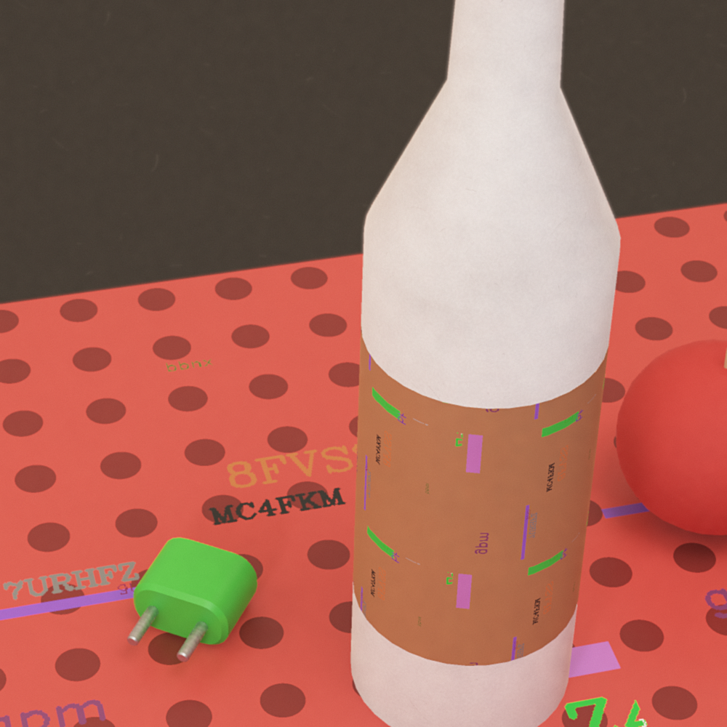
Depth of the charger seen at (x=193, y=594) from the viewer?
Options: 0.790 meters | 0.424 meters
0.790 meters
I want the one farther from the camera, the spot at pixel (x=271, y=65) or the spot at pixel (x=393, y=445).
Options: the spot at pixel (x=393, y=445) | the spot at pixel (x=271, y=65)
the spot at pixel (x=271, y=65)
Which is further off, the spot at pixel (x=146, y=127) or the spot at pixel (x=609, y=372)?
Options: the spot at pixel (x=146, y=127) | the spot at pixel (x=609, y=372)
the spot at pixel (x=146, y=127)
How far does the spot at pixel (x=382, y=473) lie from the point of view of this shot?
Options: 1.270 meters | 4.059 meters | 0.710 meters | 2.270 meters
0.710 meters
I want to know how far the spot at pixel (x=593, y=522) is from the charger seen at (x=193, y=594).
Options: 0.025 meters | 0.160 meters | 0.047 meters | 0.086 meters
0.160 meters
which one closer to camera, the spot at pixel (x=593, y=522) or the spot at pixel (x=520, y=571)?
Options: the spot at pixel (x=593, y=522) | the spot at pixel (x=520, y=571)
the spot at pixel (x=520, y=571)
